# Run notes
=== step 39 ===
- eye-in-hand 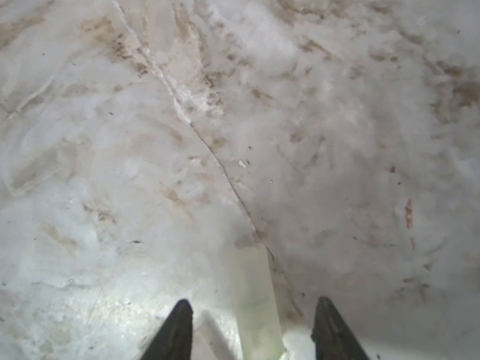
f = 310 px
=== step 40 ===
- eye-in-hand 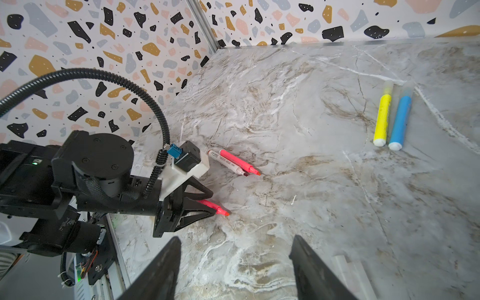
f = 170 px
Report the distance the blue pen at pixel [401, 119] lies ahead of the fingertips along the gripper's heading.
Still 19 cm.
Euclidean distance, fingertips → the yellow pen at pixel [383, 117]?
My estimate: 32 cm.
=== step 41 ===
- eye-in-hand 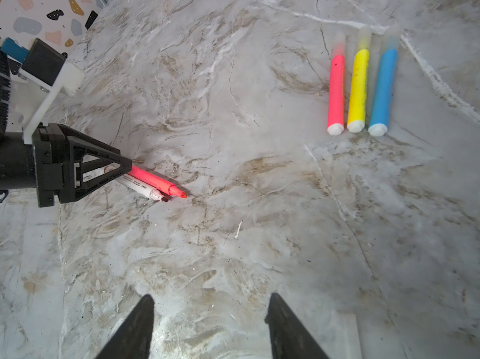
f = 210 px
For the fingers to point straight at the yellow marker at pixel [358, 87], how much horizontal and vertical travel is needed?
Slide 16 cm right and 7 cm up.
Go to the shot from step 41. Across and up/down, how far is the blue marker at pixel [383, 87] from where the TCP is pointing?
Move 18 cm right and 7 cm up to align with the blue marker at pixel [383, 87].
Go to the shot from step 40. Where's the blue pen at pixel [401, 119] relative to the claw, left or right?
Pretty sure it's right.
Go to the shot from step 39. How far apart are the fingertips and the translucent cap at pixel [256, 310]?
roughly 2 cm
